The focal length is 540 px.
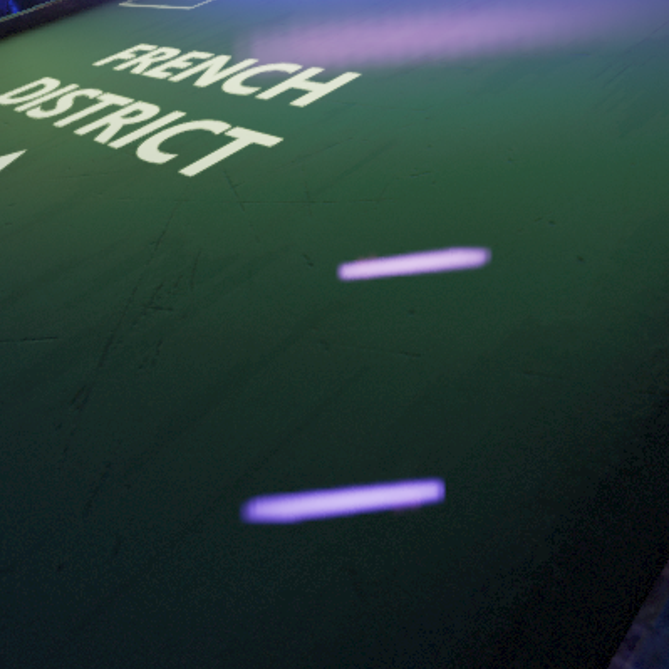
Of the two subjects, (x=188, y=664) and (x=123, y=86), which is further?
(x=123, y=86)

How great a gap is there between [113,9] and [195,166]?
190 inches

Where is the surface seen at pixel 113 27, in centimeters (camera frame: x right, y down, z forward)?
(-203, -286, 544)

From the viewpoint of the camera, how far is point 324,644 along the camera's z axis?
909 mm

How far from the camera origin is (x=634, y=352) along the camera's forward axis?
1.20 m

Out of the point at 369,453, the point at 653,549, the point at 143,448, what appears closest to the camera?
the point at 653,549

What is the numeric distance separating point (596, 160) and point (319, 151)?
1.14 m

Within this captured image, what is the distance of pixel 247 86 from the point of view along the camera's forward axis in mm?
3302

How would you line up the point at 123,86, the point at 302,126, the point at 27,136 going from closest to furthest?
1. the point at 302,126
2. the point at 27,136
3. the point at 123,86

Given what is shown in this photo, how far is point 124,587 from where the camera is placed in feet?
3.57

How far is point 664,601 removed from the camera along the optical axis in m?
0.70

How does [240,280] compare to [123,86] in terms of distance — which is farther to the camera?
[123,86]

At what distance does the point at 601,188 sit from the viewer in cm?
173

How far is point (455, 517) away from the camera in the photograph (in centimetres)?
102

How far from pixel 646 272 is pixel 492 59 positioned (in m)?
1.88

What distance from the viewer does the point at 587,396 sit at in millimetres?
1148

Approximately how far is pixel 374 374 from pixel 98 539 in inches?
28.3

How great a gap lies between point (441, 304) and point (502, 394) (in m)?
0.37

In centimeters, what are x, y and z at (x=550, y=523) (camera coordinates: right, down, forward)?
(41, 36, 96)

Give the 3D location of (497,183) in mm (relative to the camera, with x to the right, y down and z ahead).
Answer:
(587, -533, 1896)

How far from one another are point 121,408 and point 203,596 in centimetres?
63

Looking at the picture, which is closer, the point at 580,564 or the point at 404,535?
the point at 580,564

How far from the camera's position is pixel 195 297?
1794 millimetres
